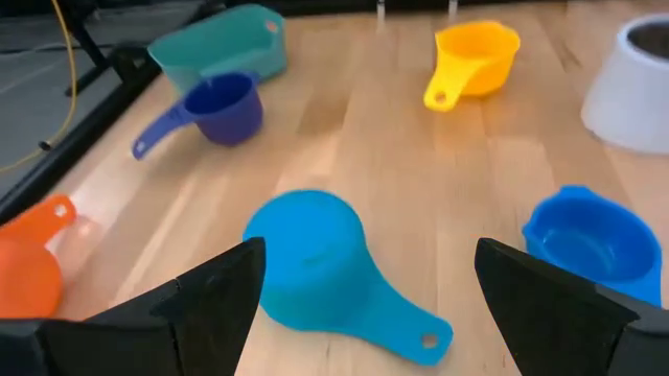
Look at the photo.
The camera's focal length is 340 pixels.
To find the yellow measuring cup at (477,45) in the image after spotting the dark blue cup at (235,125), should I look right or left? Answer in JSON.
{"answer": "right"}

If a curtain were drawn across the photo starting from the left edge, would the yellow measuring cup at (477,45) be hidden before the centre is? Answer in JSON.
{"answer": "no"}

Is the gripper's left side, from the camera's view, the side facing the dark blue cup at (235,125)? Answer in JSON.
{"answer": "yes"}

